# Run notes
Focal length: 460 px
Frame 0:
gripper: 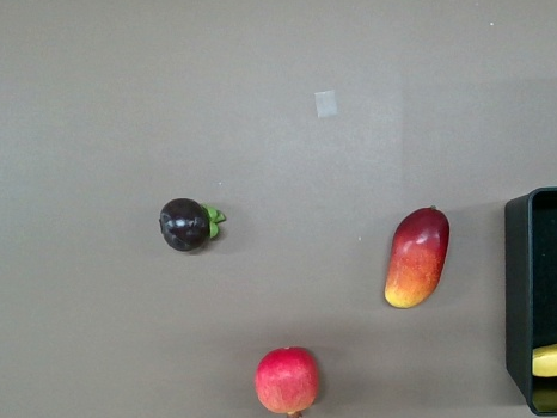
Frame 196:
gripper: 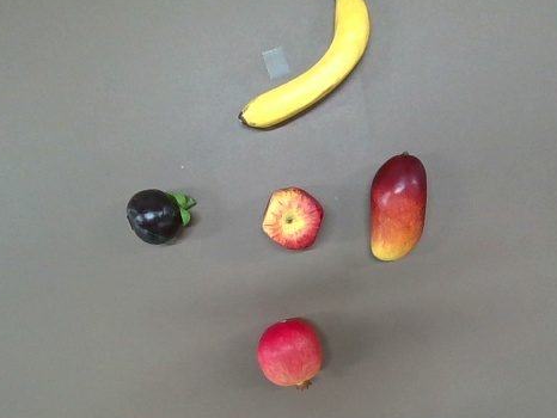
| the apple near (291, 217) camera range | 506 mm. |
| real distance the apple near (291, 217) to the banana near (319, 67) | 167 mm. |
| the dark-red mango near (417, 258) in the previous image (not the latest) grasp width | 62 mm. |
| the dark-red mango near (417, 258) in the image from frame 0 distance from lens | 521 mm. |
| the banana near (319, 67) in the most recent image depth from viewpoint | 502 mm. |
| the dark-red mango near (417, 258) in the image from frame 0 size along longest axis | 117 mm. |
